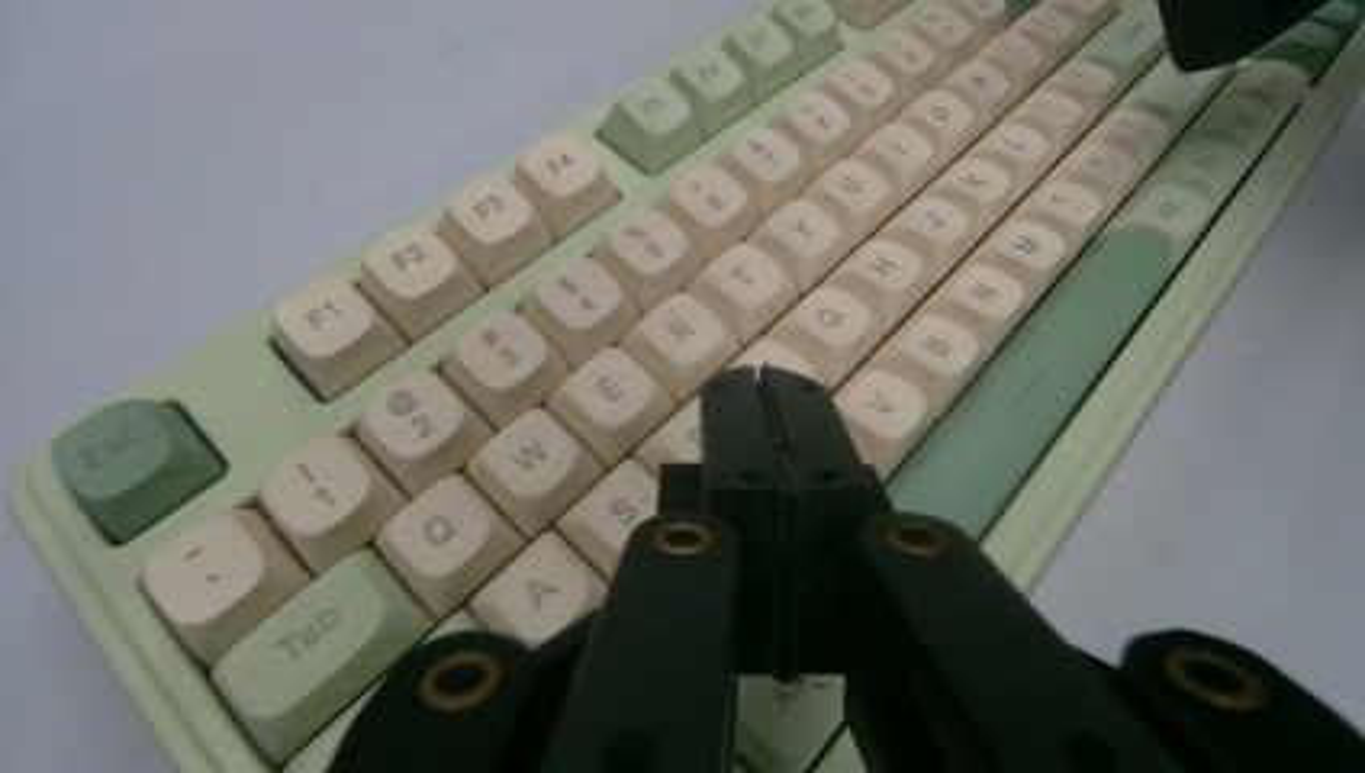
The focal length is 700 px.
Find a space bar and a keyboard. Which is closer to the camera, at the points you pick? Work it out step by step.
Space bar: pixel (964, 471), depth ~ 12.3 cm
Keyboard: pixel (925, 201), depth ~ 15.7 cm
Depths: 12.3 < 15.7
Closer to the camera: space bar
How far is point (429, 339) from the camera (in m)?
0.13
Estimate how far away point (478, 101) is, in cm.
21.6
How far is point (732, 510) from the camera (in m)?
0.07
